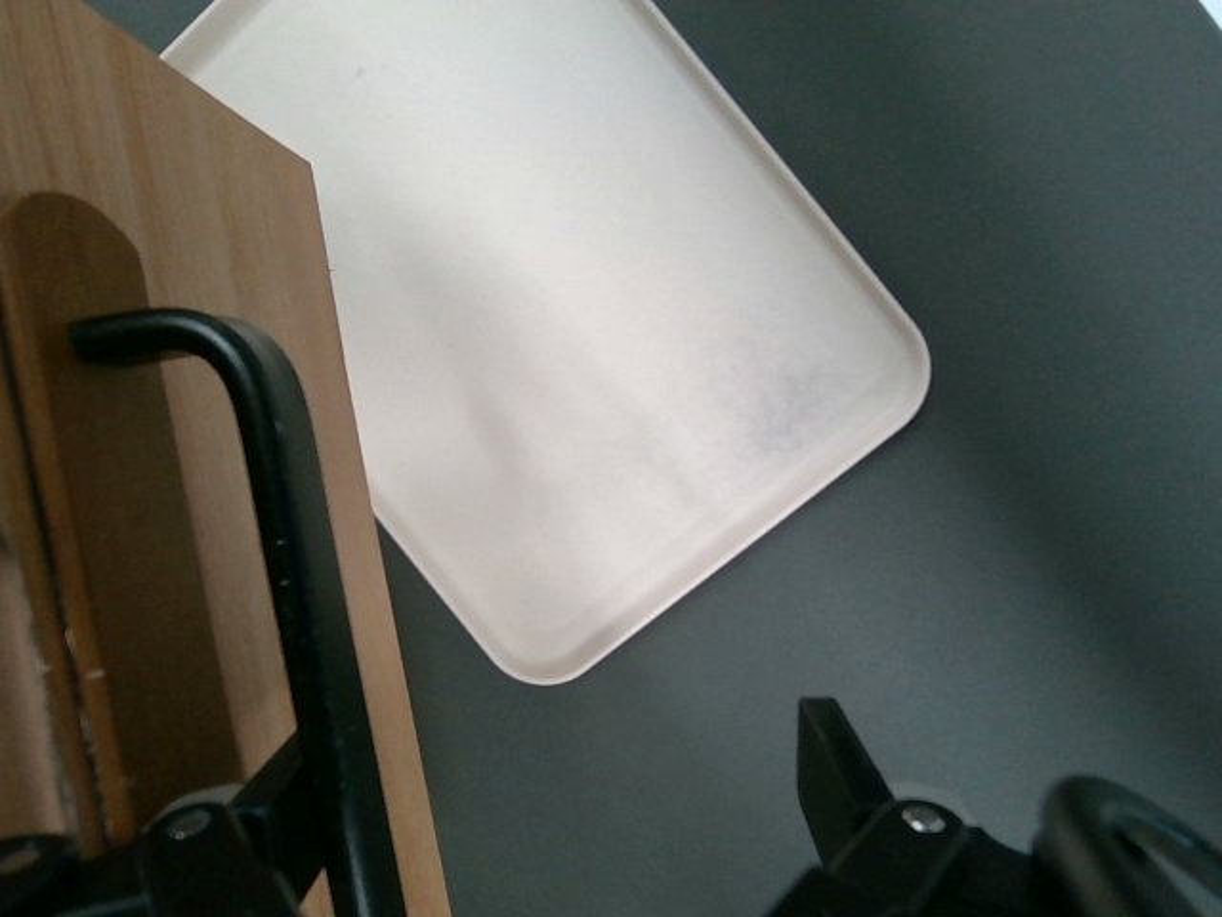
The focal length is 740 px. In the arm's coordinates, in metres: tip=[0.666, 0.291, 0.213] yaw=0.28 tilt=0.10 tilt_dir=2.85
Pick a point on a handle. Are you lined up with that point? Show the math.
Handle: pixel (316, 633)
Spot straight below the gripper: (641, 530)
Offset right in the image ~ -0.033 m
Offset up in the image ~ 0.030 m (measured in the arm's xy plane; from this camera angle, the point appears below the landing spot)
Image right, in the arm's axes = (cos(yaw), sin(yaw)) = (cos(0.28), sin(0.28)) = (0.961, 0.276)
Image up, in the arm's axes = (-sin(yaw), cos(yaw)) = (-0.276, 0.961)
Move = offset right * image right + offset up * image up = -0.033 * (0.961, 0.276) + 0.030 * (-0.276, 0.961) = (-0.040, 0.020) m
Target = tip + move = (0.666, 0.291) + (-0.040, 0.020) = (0.626, 0.311) m
Distance to move = sqrt((-0.040)**2 + 0.020**2) = 0.045 m
Lined up (within 0.02 m)? 0.045 >= 0.02, so no
